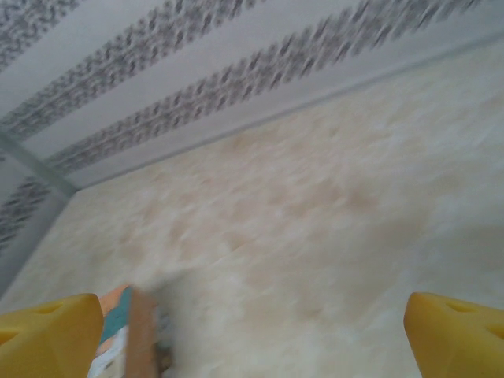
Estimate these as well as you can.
The lateral shift required before the jaws line up with the tin at pixel x=131, y=335 is 0.12m left.
Aligning the fingers with the tin at pixel x=131, y=335, as seen in the wrist camera, takes a vertical move of 0.18m down.
